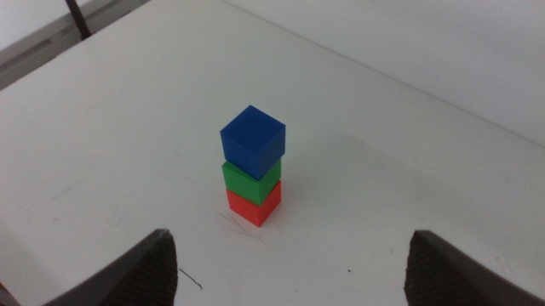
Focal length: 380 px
Input: Could you tell me how far apart the spot at pixel (468, 287) and the spot at pixel (205, 29) really are? No need to be exact.
Output: Best guess: 72 centimeters.
Input: Which would the camera see as farther away: the spot at pixel (215, 123) or the spot at pixel (53, 63)?
Output: Farther: the spot at pixel (53, 63)
Input: For this image, is the camera closer to the spot at pixel (205, 29) or not, when compared with the spot at pixel (318, 130)? Yes or no?
Output: No
Input: So which is further, the spot at pixel (216, 292) or the spot at pixel (468, 287)?
Output: The spot at pixel (216, 292), it's more distant.
Input: What is the true 3D distance from the spot at pixel (215, 123) to the spot at pixel (318, 130)? No need to be exact.
Output: Around 16 centimeters, point to point.
